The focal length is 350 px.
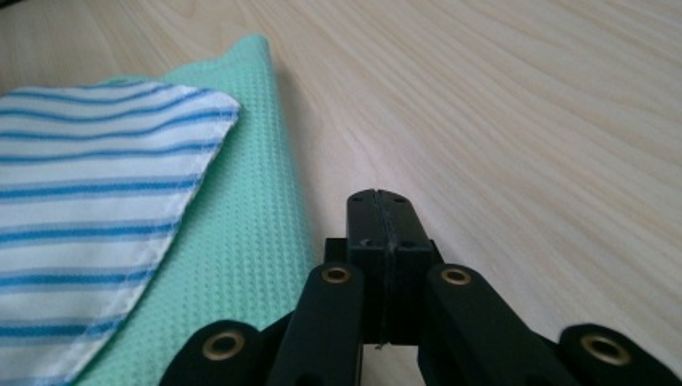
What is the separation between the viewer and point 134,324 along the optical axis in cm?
9.6

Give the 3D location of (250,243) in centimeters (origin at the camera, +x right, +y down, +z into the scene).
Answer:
(-2.7, 1.5, 10.6)

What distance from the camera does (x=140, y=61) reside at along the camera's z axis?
0.628 feet

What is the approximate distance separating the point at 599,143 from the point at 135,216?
0.574ft

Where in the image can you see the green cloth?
(243, 200)

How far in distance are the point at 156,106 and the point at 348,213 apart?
0.090 meters

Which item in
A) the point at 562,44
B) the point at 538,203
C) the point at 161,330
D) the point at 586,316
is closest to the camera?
the point at 161,330

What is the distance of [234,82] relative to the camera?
0.137 m

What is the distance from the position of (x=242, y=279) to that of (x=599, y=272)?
117 mm

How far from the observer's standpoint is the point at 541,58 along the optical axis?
170mm

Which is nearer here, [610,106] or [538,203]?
[538,203]

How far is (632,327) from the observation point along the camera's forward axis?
0.356ft

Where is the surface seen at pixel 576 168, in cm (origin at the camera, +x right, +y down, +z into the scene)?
(9.4, -1.0, 13.8)

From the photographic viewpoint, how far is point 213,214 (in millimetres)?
111

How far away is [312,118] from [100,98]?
0.086 metres

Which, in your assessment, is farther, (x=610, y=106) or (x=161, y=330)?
(x=610, y=106)

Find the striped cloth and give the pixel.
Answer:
(82, 179)

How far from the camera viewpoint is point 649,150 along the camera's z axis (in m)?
0.140

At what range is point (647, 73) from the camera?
161 millimetres
